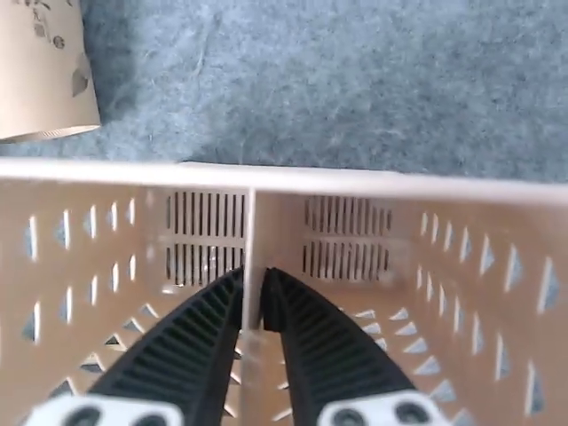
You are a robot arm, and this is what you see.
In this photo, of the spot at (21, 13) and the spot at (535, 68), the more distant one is the spot at (535, 68).
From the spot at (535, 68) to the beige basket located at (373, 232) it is 11.7 cm.
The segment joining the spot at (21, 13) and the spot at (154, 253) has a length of 12.4 cm.
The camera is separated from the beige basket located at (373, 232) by 20.8 cm.
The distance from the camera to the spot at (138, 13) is 21.7 cm.
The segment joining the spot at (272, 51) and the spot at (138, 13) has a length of 7.6 cm.
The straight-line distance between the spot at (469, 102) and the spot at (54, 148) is 22.9 cm.
